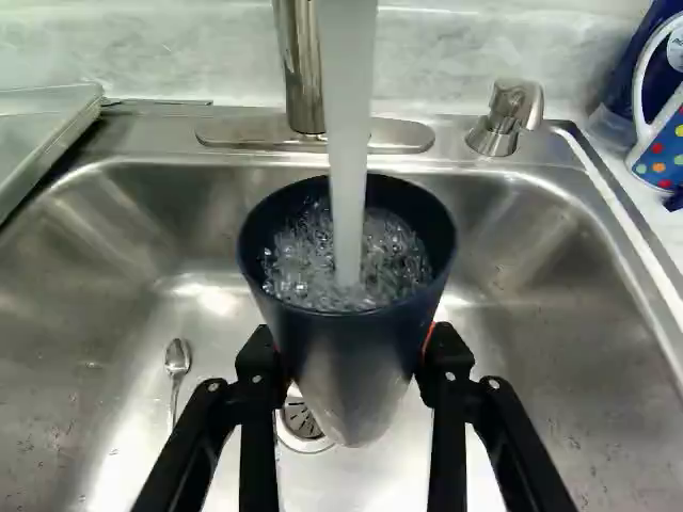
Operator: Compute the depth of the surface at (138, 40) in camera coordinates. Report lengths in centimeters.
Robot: 28 centimeters.
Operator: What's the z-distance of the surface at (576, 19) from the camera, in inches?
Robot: 10 inches.
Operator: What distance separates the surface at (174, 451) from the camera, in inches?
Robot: 4 inches.
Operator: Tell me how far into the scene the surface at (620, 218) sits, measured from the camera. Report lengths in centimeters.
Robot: 23 centimeters.
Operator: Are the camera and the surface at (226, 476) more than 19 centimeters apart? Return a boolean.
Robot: True
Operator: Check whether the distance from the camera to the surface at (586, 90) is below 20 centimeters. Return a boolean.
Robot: False
